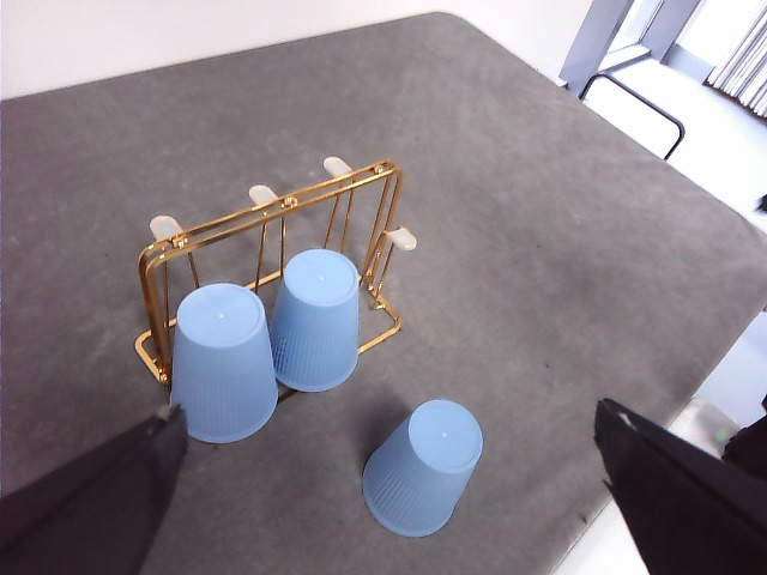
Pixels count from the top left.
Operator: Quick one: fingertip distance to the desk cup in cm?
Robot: 27.1
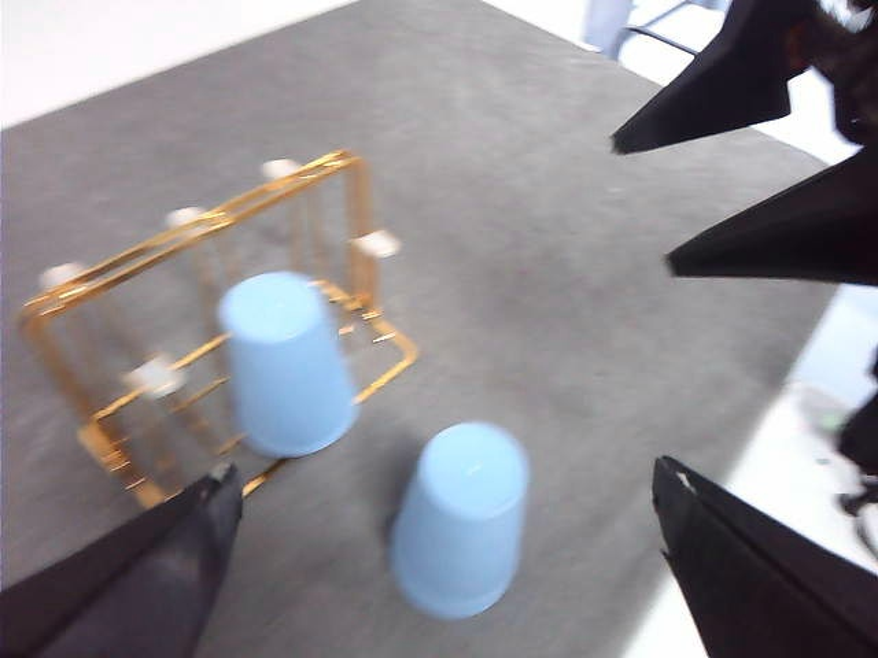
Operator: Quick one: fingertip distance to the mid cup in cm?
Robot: 25.9
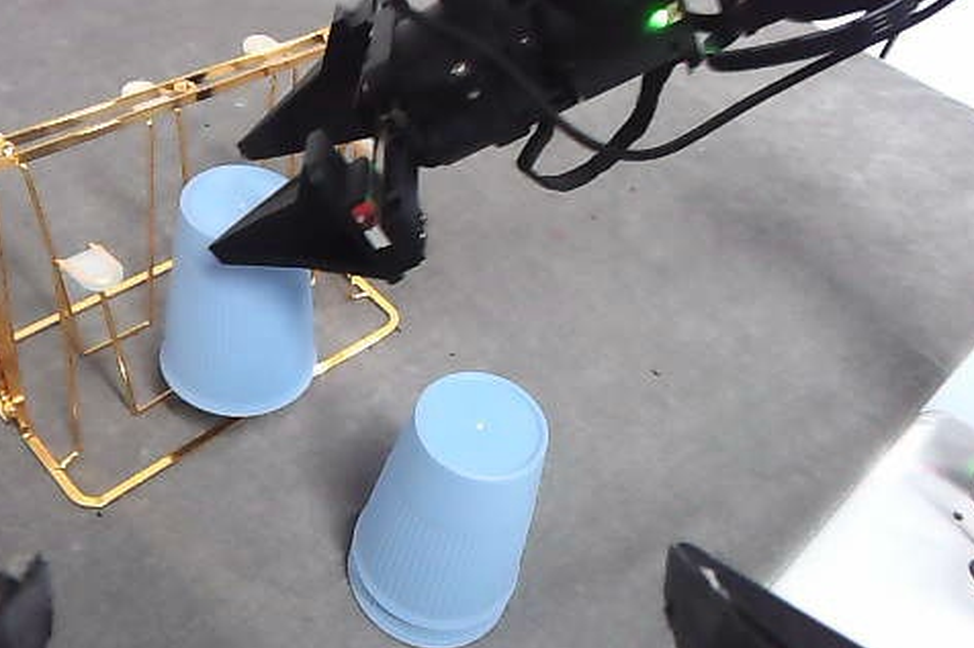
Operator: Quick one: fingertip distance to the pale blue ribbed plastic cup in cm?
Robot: 31.4
